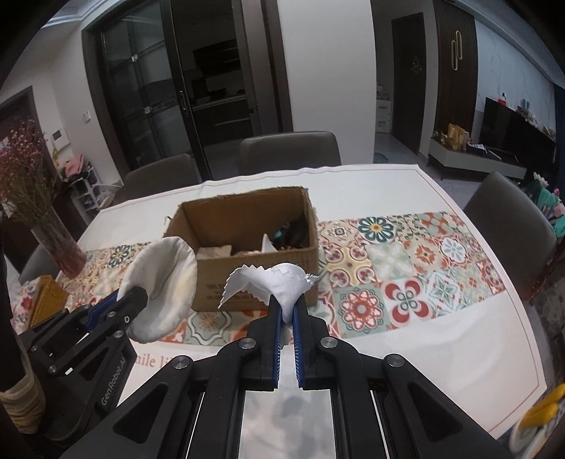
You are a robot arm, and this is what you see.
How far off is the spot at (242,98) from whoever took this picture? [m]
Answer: around 2.714 m
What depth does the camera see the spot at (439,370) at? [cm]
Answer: around 24.5 cm
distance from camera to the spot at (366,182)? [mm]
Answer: around 644 mm
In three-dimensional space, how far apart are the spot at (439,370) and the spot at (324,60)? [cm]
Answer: around 156.6 cm
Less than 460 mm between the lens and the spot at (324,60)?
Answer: no
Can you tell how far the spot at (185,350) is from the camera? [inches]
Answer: around 12.9 in
